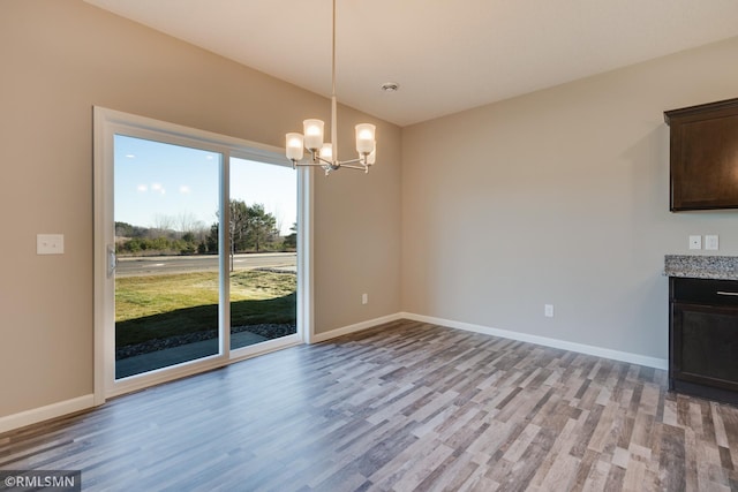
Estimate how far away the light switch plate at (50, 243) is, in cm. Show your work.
Endpoints: (36, 244), (64, 244)
Physical size ~ 19.2 cm
Size in pixels = 64 - 36 = 28 px
Focal length ~ 340 px
Distance from the camera = focal length * physical size / size in pixels = 340 * 19.2 / 28 = 233.1 cm
